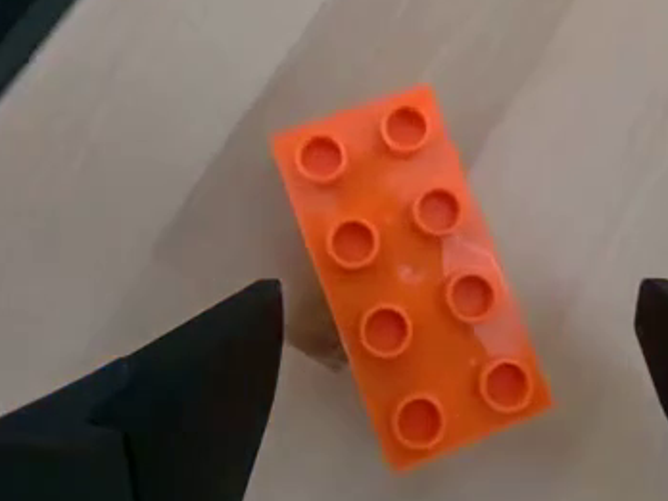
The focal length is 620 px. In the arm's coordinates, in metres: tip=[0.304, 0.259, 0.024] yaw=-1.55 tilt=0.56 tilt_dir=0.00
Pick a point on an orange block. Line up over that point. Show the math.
Orange block: at (450, 382)
Where the gripper would land: (460, 304)
Error right in the image ≈ -0.002 m
Error up in the image ≈ -0.013 m
Image right, in the arm's axes = (cos(yaw), sin(yaw)) = (cos(-1.55), sin(-1.55)) = (0.021, -1.000)
Image up, in the arm's axes = (-sin(yaw), cos(yaw)) = (1.000, 0.021)
Move = error right × image right + error up × image up = -0.002 × (0.021, -1.000) + (-0.013) × (1.000, 0.021) = (-0.013, 0.002) m
New position = tip + move = (0.304, 0.259) + (-0.013, 0.002) = (0.291, 0.261) m
Length of the move = √((-0.013)² + 0.002²) = 0.013 m
Lined up already (within 0.02 m)? 0.013 < 0.02, so yes
